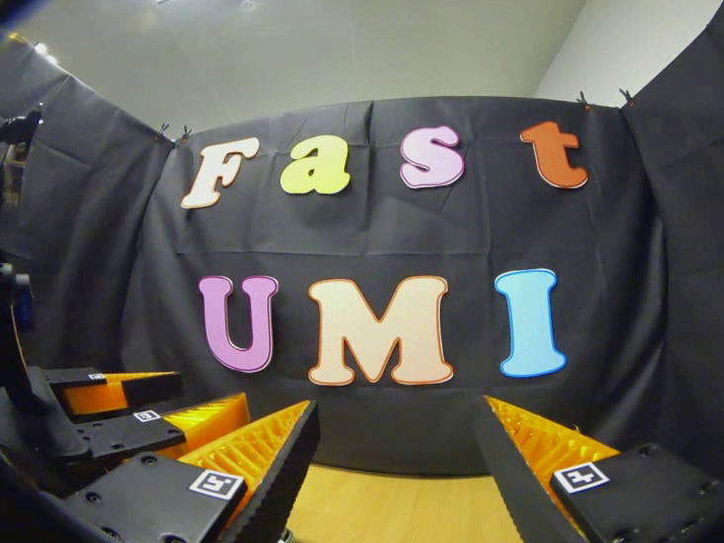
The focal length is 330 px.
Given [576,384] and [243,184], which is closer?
[576,384]

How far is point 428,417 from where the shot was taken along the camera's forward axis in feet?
2.338

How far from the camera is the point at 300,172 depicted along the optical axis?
975mm

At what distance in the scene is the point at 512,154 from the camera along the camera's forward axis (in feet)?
2.805

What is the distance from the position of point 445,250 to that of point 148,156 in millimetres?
1293

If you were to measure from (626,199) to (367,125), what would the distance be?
929 mm

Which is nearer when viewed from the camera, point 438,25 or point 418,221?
point 418,221

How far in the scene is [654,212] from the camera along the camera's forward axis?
2.293 feet

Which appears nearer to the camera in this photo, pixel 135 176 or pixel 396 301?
pixel 396 301

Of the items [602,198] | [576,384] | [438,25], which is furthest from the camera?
[438,25]

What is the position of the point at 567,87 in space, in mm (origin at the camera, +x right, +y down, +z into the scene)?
(1353, -1420, 1457)

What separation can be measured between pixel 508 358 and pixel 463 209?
0.479 metres

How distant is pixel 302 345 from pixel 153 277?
65.0 cm

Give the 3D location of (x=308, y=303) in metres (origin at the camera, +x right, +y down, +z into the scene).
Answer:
(-0.145, 0.097, 0.839)

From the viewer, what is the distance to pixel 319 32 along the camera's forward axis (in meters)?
1.542

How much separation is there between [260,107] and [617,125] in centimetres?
267.8

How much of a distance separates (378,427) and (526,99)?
1332mm

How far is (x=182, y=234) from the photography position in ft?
3.249

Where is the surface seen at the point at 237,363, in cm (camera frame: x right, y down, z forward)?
(-35.9, 29.7, 82.5)

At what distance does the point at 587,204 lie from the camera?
764 mm

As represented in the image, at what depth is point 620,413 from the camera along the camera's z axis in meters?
0.620

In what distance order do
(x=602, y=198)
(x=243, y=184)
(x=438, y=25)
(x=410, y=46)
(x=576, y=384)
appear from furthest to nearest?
(x=410, y=46)
(x=438, y=25)
(x=243, y=184)
(x=602, y=198)
(x=576, y=384)

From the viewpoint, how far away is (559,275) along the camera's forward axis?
0.734 metres
